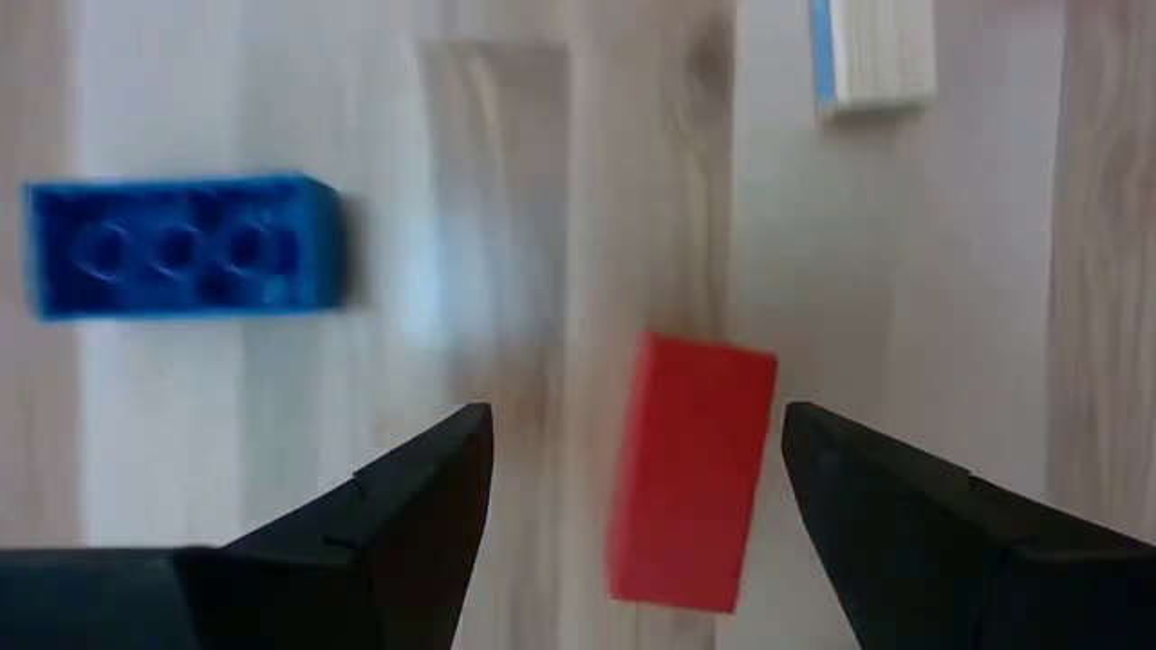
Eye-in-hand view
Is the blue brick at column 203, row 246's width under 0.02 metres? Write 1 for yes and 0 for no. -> 0
